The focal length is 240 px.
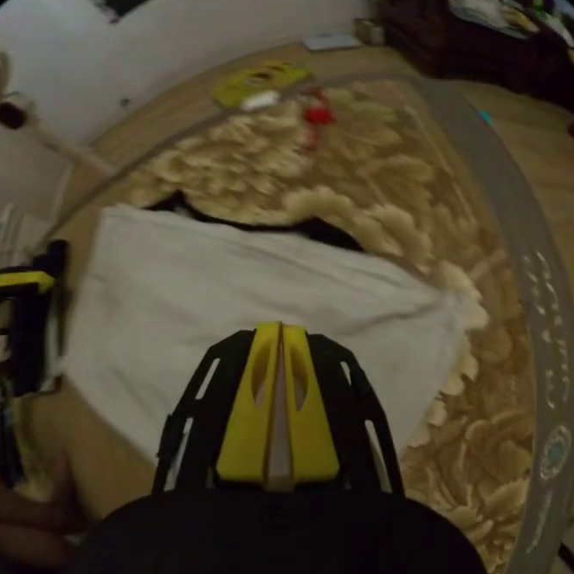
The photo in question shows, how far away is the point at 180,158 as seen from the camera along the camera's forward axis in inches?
16.64

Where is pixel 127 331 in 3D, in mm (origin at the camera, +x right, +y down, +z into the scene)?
(-262, 63, 342)

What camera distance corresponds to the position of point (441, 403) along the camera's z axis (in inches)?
8.52

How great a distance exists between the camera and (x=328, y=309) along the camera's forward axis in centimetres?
27.3

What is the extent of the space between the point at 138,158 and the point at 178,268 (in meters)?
0.360

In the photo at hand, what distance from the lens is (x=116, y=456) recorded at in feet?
0.975

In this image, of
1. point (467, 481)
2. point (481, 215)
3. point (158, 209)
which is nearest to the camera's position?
point (467, 481)

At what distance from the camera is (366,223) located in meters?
0.294

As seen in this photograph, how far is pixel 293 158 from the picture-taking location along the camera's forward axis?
1.146ft

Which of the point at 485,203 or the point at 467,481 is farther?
the point at 485,203

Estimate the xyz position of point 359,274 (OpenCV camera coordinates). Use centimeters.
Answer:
(8.4, -1.6, 27.4)

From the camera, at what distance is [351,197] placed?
12.16 inches

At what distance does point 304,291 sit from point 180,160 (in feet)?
1.200

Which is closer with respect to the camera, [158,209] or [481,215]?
[481,215]

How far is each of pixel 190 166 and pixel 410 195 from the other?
371mm

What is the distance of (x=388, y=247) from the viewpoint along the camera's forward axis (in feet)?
0.918

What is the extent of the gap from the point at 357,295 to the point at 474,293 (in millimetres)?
144

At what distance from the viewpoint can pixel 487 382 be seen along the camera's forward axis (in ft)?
0.678

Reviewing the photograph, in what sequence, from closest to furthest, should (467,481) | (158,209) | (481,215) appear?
(467,481), (481,215), (158,209)

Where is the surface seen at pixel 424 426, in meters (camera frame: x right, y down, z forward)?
(0.158, 0.149, 0.215)

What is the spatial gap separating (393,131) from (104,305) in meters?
0.571

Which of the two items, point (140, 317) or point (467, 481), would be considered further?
point (140, 317)

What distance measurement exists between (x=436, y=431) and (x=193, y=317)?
341 mm
